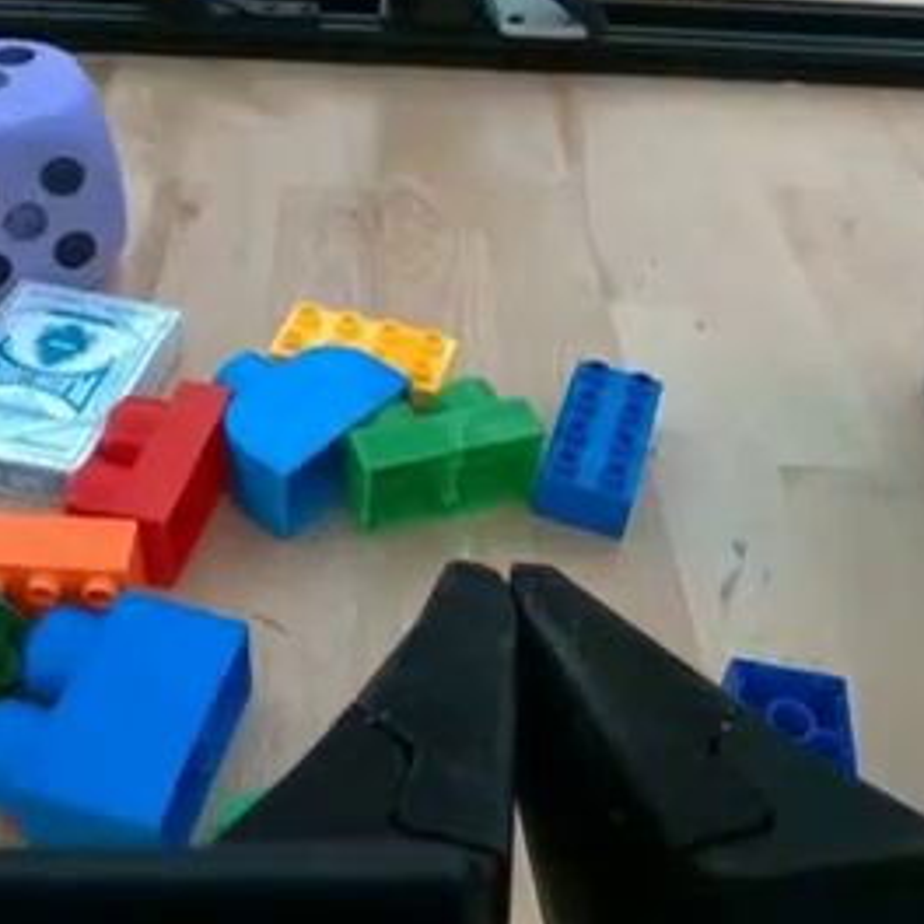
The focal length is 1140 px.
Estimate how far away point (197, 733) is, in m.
0.283
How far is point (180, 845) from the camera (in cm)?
28.2
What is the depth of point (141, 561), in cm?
33.4
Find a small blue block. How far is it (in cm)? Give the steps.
Pixel: (600, 446)
Opposite edges: (553, 435), (644, 460)
Apparent size = sqrt((644 - 553)^2 + (460 - 435)^2) = 94 px
Real size ≈ 3.1 cm
Distance from the camera = focal length * real size / apparent size = 1140 * 3.1 / 94 = 37.6 cm
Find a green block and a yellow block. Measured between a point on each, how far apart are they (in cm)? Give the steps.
Green block: at (442, 460), depth ≈ 36.7 cm
Yellow block: at (404, 344), depth ≈ 41.3 cm
Offset in the image plane ≈ 4.2 cm
Depth offset = 41.3 - 36.7 = 4.6 cm
Total distance = sqrt(offset in the image plane^2 + depth offset^2) = sqrt(4.2^2 + 4.6^2) = 6.2 cm
